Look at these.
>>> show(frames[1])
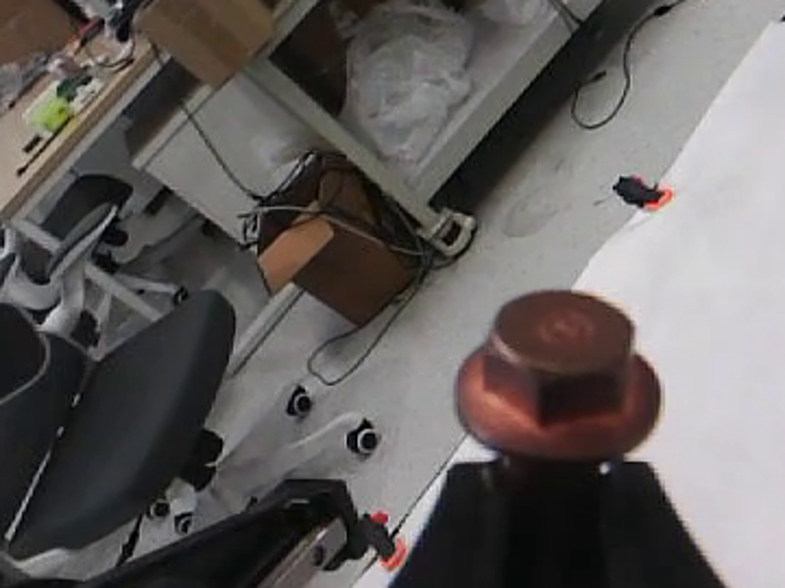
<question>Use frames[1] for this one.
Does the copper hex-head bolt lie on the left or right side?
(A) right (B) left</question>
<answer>(A) right</answer>
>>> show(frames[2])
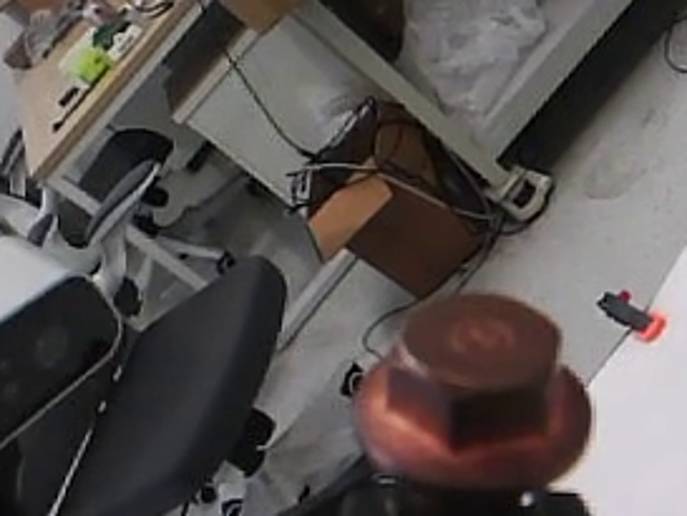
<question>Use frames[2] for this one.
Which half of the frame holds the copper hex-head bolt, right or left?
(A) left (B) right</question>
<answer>(B) right</answer>
